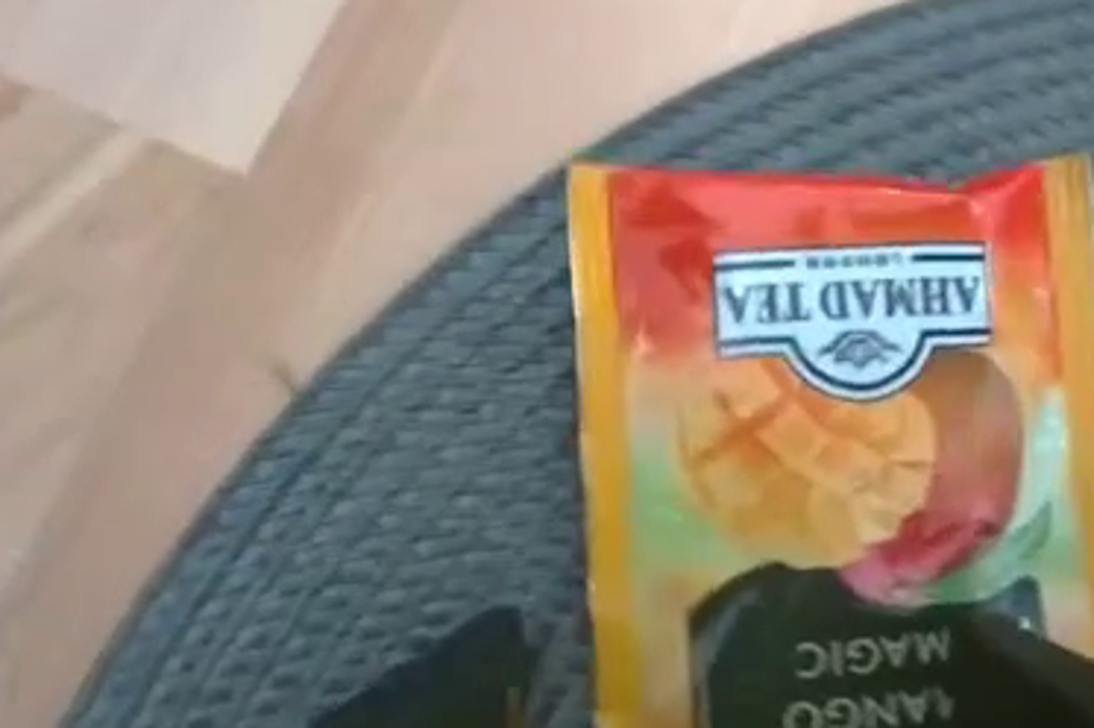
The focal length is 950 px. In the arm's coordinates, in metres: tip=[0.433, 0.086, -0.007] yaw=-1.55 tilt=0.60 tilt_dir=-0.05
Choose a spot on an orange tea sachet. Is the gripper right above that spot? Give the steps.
Orange tea sachet: at (857, 474)
Where the gripper would land: (749, 655)
Error right in the picture: about 0.012 m
Error up in the picture: about 0.019 m
Picture right, in the arm's axes = (cos(yaw), sin(yaw)) = (cos(-1.55), sin(-1.55)) = (0.021, -1.000)
Picture up, in the arm's axes = (-sin(yaw), cos(yaw)) = (1.000, 0.021)
Move = error right * picture right + error up * picture up = 0.012 * (0.021, -1.000) + 0.019 * (1.000, 0.021) = (0.019, -0.012) m
New position = tip + move = (0.433, 0.086) + (0.019, -0.012) = (0.452, 0.074) m
Distance to move = sqrt(0.019^2 + (-0.012)^2) = 0.022 m
Lined up (within 0.02 m)? 0.022 >= 0.02, so no
